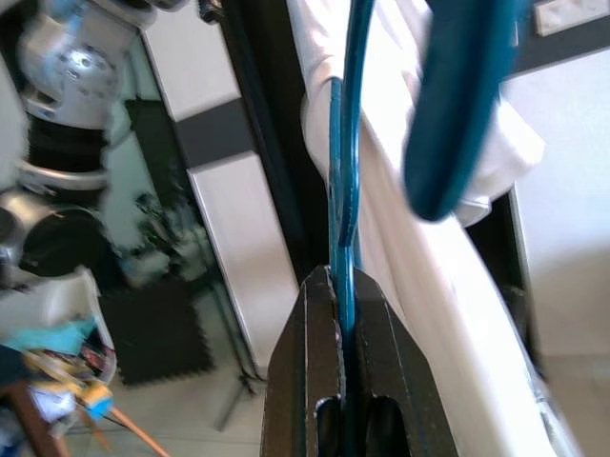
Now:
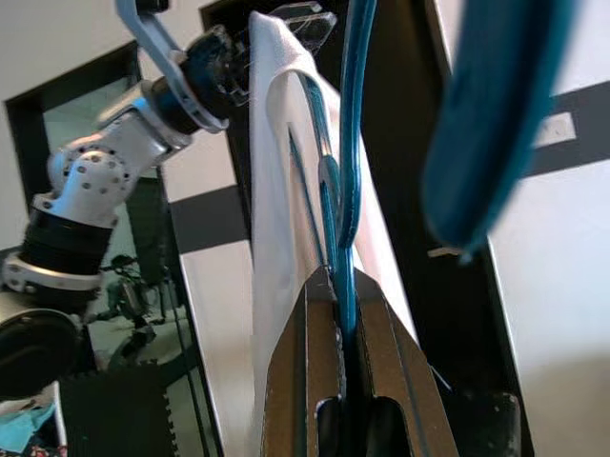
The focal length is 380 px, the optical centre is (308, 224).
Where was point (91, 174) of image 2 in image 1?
[81, 81]
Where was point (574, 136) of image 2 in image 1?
out of view
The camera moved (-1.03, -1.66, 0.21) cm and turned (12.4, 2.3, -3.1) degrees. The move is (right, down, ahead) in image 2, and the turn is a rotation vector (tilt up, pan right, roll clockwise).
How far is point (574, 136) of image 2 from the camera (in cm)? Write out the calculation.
Match in image 1: out of view, so can't triangulate
Depth ≈ 102.4 cm
